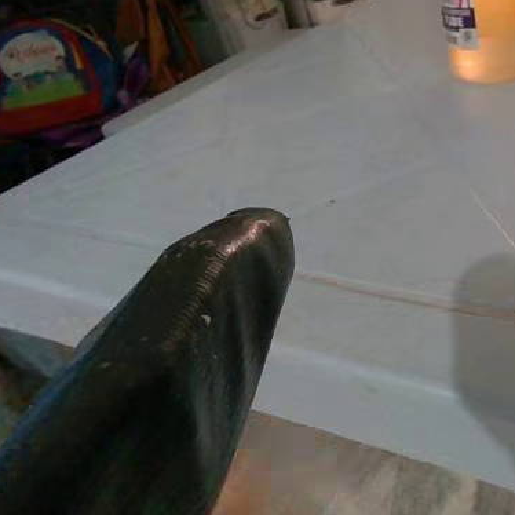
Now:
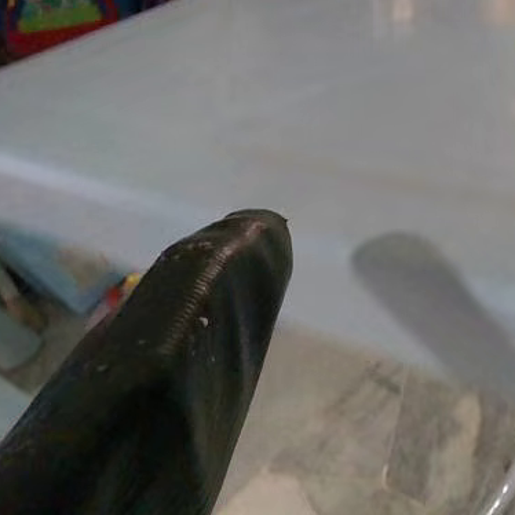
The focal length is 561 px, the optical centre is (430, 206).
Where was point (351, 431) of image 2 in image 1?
[348, 495]
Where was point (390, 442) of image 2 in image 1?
[388, 504]
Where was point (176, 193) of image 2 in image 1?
hidden
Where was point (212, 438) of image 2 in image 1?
on the gripper
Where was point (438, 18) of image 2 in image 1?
[419, 123]
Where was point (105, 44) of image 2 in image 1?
[113, 152]
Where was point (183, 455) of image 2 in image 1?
on the gripper
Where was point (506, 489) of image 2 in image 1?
out of view
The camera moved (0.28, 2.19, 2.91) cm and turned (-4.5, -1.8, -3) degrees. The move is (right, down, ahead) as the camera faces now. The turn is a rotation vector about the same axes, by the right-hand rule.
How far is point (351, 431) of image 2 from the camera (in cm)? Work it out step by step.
Match in image 1: (348, 495)
Lens distortion: small
With the camera's turn undone = (348, 495) rotated by (4.5, 1.8, 3) degrees = (355, 436)
Disparity in y = 436 − 431 = 5 px, too small to triangulate
Depth by eye ≈ 97.6 cm
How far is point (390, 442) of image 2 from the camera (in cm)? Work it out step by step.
Match in image 1: (388, 504)
Lens distortion: small
With the camera's turn undone = (388, 504) rotated by (4.5, 1.8, 3) degrees = (393, 447)
Disparity in y = 447 − 442 = 5 px, too small to triangulate
Depth by eye ≈ 94.7 cm
